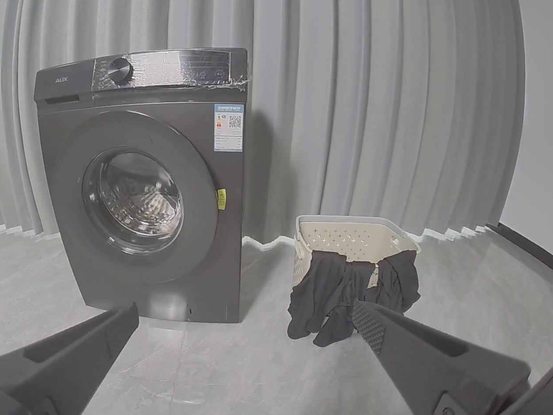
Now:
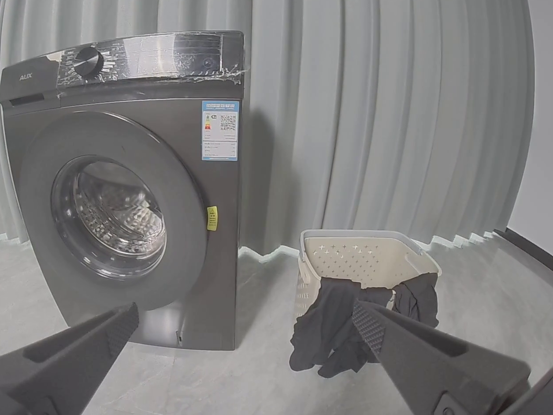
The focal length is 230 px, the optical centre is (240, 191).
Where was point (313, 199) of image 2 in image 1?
[309, 191]
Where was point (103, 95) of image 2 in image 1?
[132, 98]
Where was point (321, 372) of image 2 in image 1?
[316, 341]
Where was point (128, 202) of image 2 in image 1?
[146, 191]
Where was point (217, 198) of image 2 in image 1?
[226, 183]
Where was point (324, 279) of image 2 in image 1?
[315, 252]
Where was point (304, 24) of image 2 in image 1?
[301, 32]
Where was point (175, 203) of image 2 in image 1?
[191, 187]
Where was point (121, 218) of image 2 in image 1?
[140, 204]
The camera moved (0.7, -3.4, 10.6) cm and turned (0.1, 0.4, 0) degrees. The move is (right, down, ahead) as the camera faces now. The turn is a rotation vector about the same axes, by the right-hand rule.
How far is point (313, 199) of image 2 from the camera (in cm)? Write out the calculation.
Match in image 1: (309, 191)
Lens distortion: small
With the camera's turn undone = (309, 191) rotated by (-0.1, -0.4, 0) degrees = (307, 191)
Parallax in y = 191 - 199 = -8 px, too small to triangulate
Depth by eye ≈ 105.4 cm
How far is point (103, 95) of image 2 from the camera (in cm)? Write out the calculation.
Match in image 1: (132, 98)
Lens distortion: too large to triangulate
Depth by eye ≈ 38.2 cm
